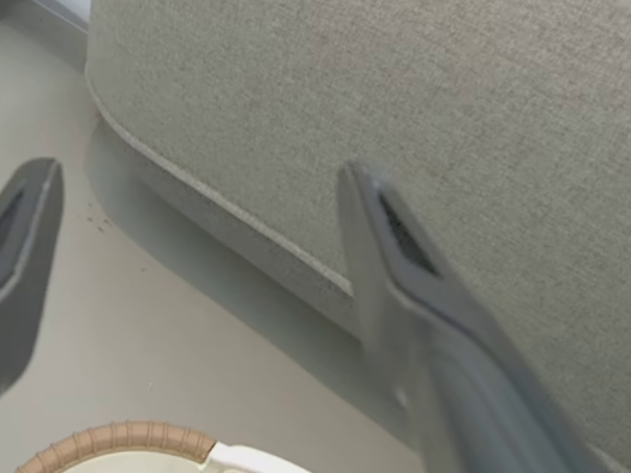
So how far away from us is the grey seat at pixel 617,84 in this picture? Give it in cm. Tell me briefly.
28.6 cm.
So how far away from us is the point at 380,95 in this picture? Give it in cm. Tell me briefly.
32.4 cm.
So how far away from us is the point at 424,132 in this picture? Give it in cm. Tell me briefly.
32.4 cm.
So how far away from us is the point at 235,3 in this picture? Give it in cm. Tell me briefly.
33.4 cm.
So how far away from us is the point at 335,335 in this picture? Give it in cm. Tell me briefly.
52.6 cm.
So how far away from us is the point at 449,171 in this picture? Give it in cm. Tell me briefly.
32.9 cm.
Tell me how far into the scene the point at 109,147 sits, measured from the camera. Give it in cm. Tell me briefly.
57.9 cm from the camera.
